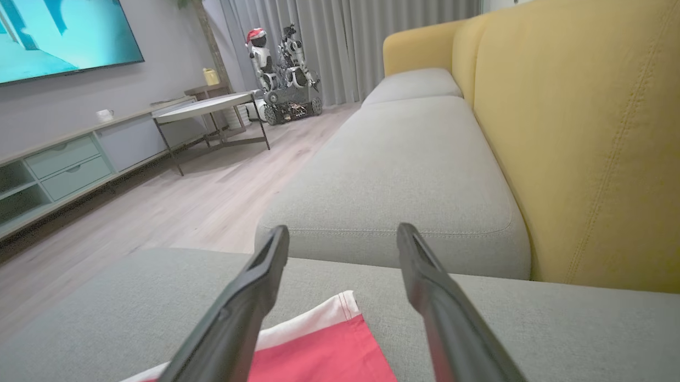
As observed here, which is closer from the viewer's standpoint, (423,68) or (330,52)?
(423,68)

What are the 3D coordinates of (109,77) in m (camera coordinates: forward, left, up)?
(2.202, 1.877, 0.932)

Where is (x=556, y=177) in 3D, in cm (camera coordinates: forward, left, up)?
(41.1, -33.2, 2.1)

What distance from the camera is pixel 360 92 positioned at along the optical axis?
3.60 m

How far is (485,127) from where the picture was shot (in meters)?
0.94

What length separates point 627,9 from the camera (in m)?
0.30

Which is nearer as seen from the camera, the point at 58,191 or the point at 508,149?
the point at 508,149

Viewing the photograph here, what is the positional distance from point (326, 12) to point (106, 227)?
3.11m

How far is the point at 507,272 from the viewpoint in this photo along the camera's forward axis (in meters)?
0.46

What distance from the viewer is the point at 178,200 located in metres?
1.70

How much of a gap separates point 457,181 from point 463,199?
64 millimetres

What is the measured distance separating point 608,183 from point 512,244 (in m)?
0.17

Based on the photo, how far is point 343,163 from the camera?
2.454 ft

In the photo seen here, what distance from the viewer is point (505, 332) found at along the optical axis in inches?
9.76

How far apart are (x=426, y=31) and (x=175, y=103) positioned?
230.6 cm

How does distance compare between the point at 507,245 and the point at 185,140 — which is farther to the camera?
the point at 185,140

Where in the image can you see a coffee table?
(207,110)

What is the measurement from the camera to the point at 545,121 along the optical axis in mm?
454
